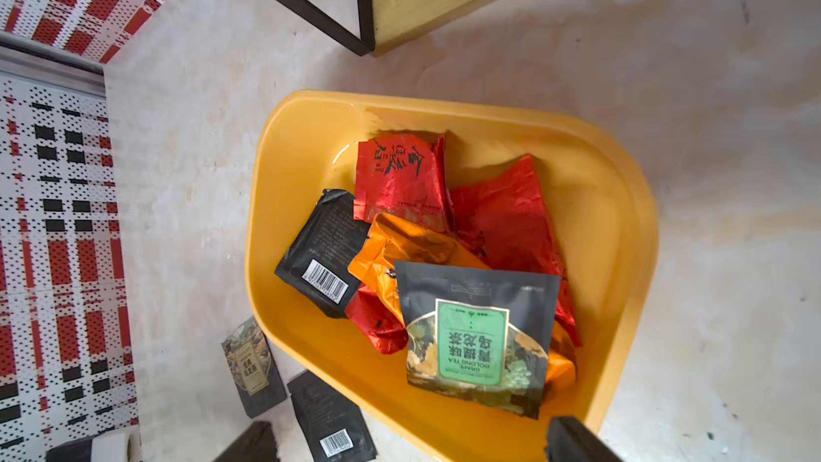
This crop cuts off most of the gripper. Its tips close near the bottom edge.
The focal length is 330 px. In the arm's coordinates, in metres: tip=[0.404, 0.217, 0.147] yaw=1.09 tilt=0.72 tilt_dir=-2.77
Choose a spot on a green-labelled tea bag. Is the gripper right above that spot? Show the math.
Green-labelled tea bag: pixel (472, 339)
Spot straight below the gripper: (511, 358)
Offset right in the picture ≈ -0.019 m
Offset up in the picture ≈ 0.008 m
Picture right, in the arm's axes = (cos(yaw), sin(yaw)) = (cos(1.09), sin(1.09)) = (0.462, 0.887)
Picture up, in the arm's axes = (-sin(yaw), cos(yaw)) = (-0.887, 0.462)
Move = offset right × picture right + offset up × picture up = -0.019 × (0.462, 0.887) + 0.008 × (-0.887, 0.462) = (-0.016, -0.013) m
New position = tip + move = (0.404, 0.217) + (-0.016, -0.013) = (0.388, 0.204) m
Length of the move = √((-0.016)² + (-0.013)²) = 0.021 m
Lined up (within 0.02 m)? 0.021 ≥ 0.02, so no
